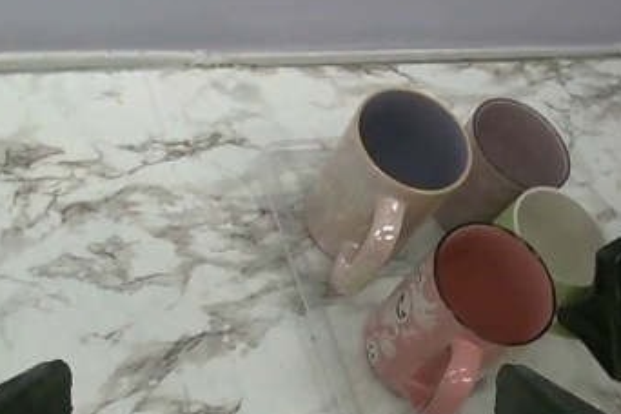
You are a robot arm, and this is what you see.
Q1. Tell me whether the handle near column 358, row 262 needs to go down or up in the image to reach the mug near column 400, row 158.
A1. Up

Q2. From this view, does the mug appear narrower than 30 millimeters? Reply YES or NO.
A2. NO

